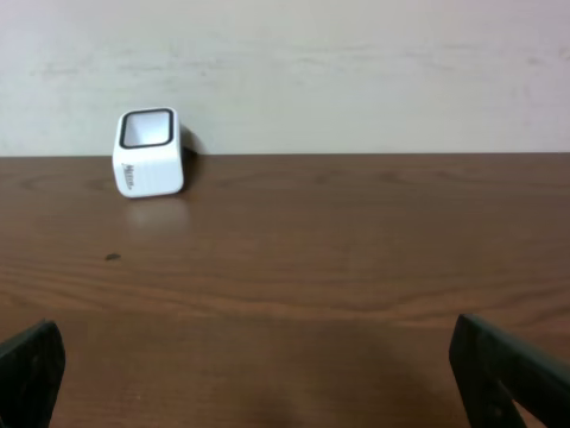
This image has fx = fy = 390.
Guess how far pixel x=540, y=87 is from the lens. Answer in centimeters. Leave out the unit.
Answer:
54
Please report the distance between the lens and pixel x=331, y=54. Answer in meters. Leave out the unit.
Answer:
0.53
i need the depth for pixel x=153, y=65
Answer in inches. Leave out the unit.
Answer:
22
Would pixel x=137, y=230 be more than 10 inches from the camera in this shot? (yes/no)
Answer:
yes
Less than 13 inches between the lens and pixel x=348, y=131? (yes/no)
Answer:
no
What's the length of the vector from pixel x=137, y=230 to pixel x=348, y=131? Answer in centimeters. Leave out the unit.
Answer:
34
